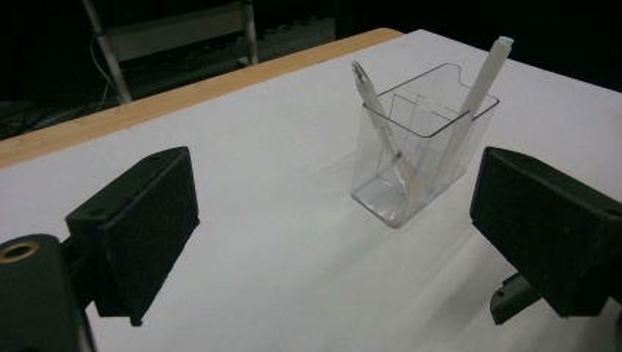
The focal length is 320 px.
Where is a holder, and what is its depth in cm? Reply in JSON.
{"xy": [437, 137], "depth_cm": 22.7}
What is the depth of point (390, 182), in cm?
27.0
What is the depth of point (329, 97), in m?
0.465
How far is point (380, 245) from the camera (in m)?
0.276
